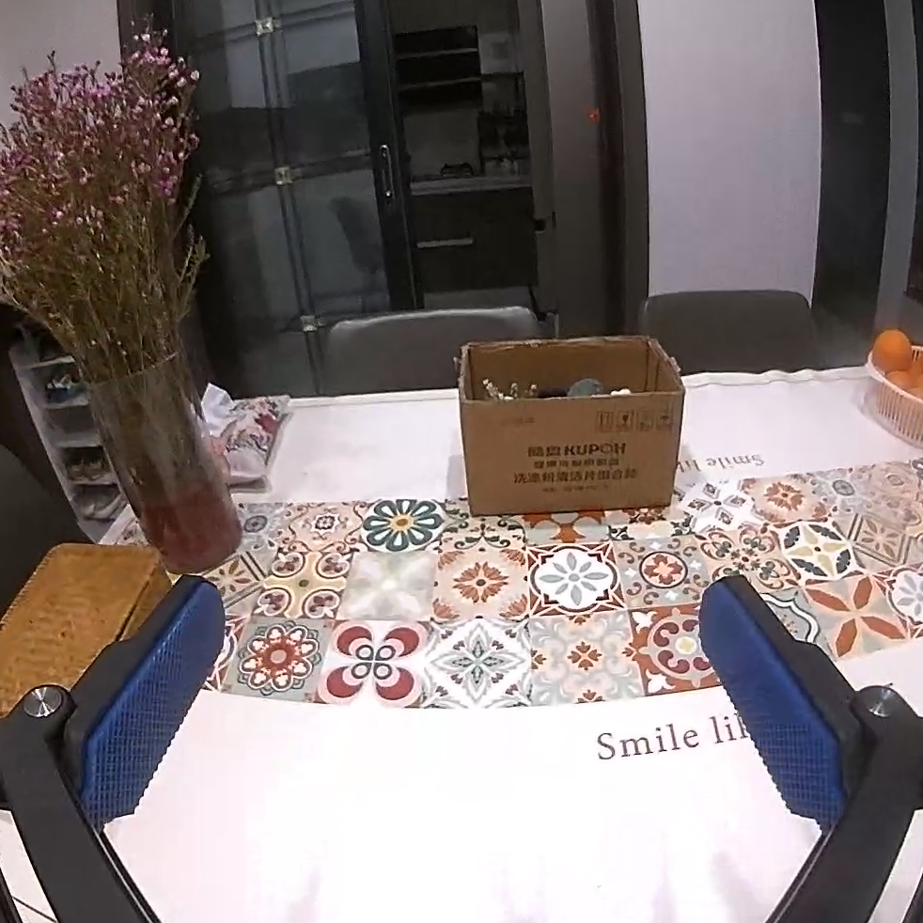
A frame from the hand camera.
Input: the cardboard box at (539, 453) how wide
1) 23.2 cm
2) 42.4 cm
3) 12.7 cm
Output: 1
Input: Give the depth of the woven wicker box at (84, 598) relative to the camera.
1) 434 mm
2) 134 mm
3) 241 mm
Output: 1
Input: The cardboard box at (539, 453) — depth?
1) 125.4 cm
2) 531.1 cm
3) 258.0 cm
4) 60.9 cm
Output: 4
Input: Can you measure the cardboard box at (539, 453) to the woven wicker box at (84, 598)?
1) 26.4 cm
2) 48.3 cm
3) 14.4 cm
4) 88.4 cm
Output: 2
